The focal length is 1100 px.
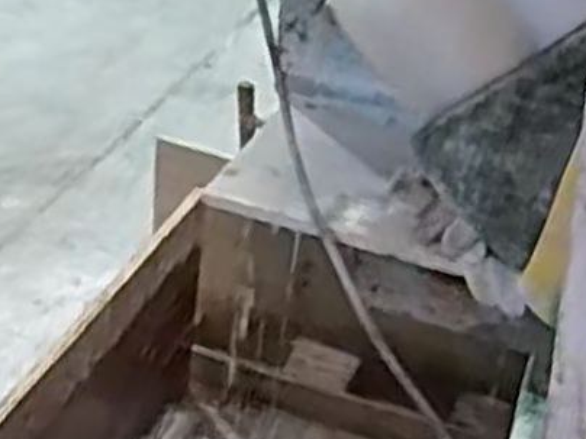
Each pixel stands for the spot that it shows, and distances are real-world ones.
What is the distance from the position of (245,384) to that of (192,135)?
1.13 m

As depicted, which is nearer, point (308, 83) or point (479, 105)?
point (479, 105)

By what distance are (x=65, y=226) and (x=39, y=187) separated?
0.14 metres

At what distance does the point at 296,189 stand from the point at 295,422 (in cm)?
77.6

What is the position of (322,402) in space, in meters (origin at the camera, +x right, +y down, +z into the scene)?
(0.049, 0.299, 1.788)

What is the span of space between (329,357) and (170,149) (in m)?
0.44

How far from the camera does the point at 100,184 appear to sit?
7.827ft

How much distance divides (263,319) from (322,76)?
64.0cm

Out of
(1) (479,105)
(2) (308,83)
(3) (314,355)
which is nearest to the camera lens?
(1) (479,105)

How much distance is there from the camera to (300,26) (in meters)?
1.24

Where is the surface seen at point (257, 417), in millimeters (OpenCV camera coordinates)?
(-58, 324, 1786)

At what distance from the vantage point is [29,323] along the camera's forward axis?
6.485 feet

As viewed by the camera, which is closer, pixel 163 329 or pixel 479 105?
pixel 479 105

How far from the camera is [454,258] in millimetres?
1019

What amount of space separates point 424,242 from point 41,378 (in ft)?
1.62

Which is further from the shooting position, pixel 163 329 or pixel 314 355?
pixel 314 355

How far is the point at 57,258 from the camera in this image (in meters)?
2.15

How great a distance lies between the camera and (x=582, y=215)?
2.885 feet

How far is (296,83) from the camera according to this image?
50.22 inches

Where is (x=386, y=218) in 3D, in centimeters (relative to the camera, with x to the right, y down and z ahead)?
(9.1, -0.1, 106.2)

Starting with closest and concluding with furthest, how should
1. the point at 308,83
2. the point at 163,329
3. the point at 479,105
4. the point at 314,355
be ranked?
the point at 479,105 → the point at 308,83 → the point at 163,329 → the point at 314,355

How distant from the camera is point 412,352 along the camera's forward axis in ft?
5.80

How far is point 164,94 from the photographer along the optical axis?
282.0 centimetres
